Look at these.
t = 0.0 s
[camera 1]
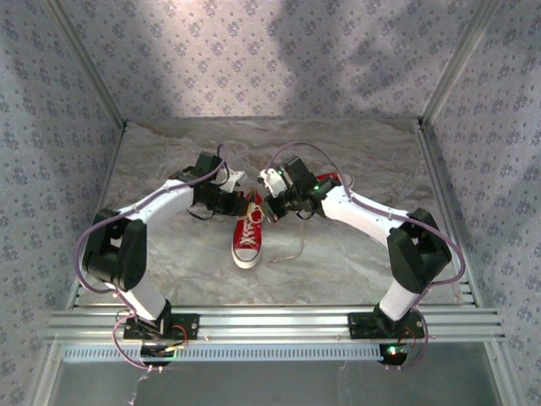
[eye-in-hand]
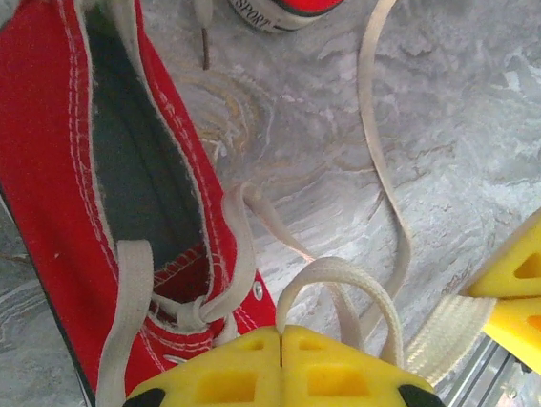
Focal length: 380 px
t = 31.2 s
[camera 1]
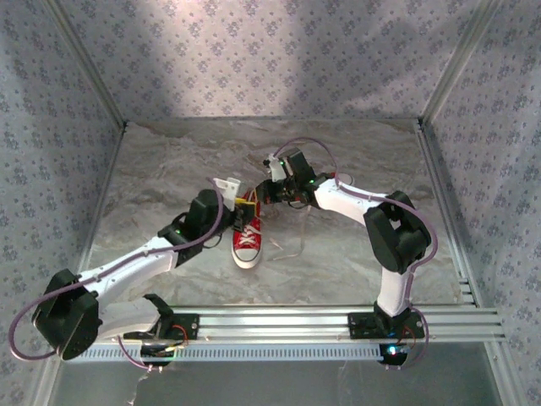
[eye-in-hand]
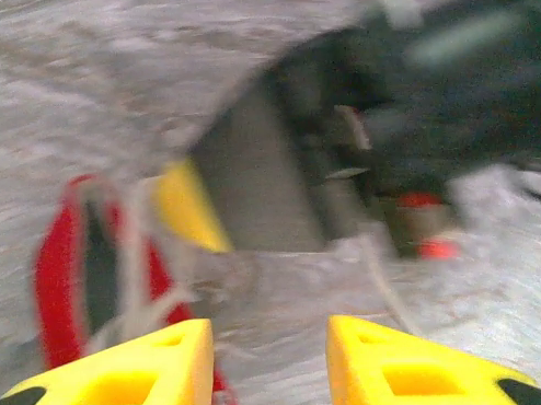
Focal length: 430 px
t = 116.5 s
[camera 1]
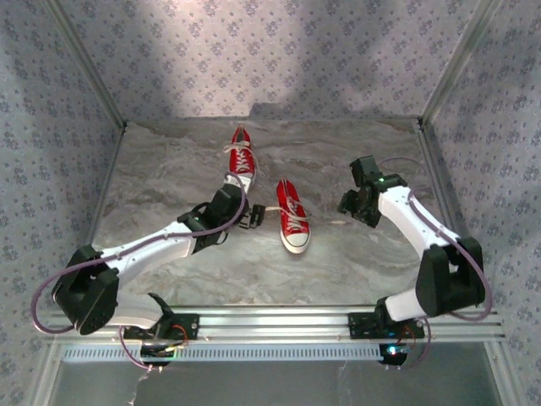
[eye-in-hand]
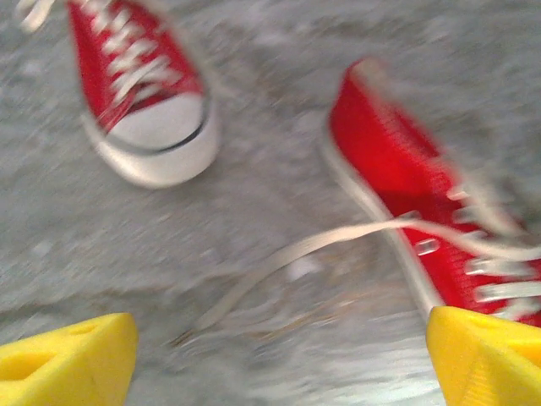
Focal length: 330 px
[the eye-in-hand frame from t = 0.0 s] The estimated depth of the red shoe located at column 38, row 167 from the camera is 101 millimetres.
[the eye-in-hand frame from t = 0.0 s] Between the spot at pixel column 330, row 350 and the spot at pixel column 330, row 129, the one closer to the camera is the spot at pixel column 330, row 350.
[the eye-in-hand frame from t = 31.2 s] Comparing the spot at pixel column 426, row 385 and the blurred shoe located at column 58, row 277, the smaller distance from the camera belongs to the spot at pixel column 426, row 385.
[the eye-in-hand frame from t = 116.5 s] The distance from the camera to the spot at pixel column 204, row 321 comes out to 212 millimetres.
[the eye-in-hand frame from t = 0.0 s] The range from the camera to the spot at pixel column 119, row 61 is 98 millimetres.
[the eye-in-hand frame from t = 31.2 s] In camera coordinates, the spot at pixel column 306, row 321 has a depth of 275 millimetres.
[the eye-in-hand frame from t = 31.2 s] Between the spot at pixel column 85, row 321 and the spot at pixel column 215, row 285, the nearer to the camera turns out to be the spot at pixel column 85, row 321.
